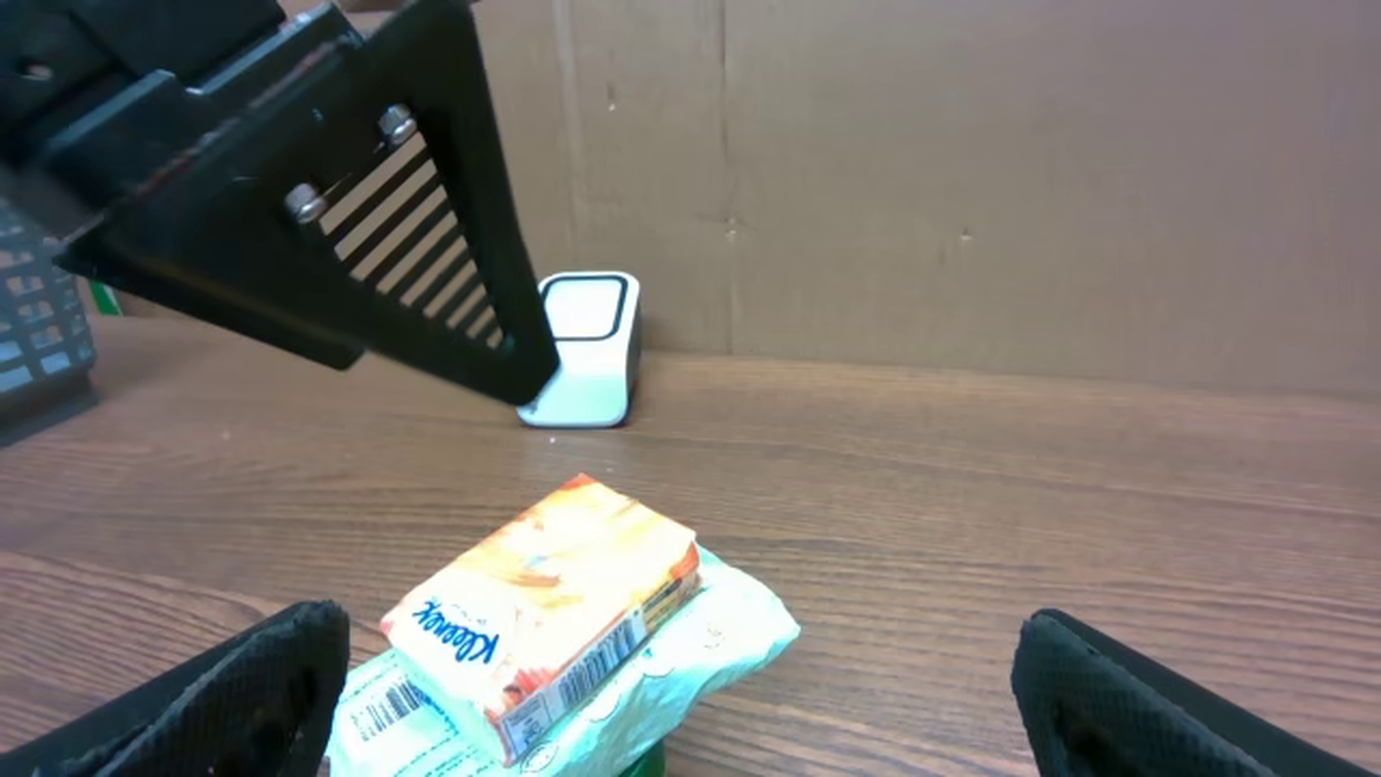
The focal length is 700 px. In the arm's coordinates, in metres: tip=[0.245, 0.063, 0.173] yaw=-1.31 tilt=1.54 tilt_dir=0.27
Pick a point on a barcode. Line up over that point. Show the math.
Barcode: pixel (616, 646)
Spot straight below the gripper: below the image
Error right in the image ≈ -0.021 m
Error up in the image ≈ 0.060 m
Image right, in the arm's axes = (cos(yaw), sin(yaw)) = (cos(-1.31), sin(-1.31)) = (0.258, -0.966)
Image up, in the arm's axes = (-sin(yaw), cos(yaw)) = (0.966, 0.258)
Move = error right × image right + error up × image up = -0.021 × (0.258, -0.966) + 0.060 × (0.966, 0.258) = (0.053, 0.036) m
Target = tip + move = (0.245, 0.063) + (0.053, 0.036) = (0.298, 0.099) m
Distance to move = √(0.053² + 0.036²) = 0.064 m
Lined up to begin with (within 0.02 m)? 0.064 ≥ 0.02, so no
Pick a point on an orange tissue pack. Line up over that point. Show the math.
Orange tissue pack: pixel (525, 622)
Spot straight below the gripper: below the image
Error right in the image ≈ -0.043 m
Error up in the image ≈ 0.060 m
Image right, in the arm's axes = (cos(yaw), sin(yaw)) = (cos(-1.31), sin(-1.31)) = (0.258, -0.966)
Image up, in the arm's axes = (-sin(yaw), cos(yaw)) = (0.966, 0.258)
Move = error right × image right + error up × image up = -0.043 × (0.258, -0.966) + 0.060 × (0.966, 0.258) = (0.047, 0.057) m
Target = tip + move = (0.245, 0.063) + (0.047, 0.057) = (0.292, 0.120) m
Distance to move = √(0.047² + 0.057²) = 0.074 m
Lined up to begin with (within 0.02 m)? 0.074 ≥ 0.02, so no
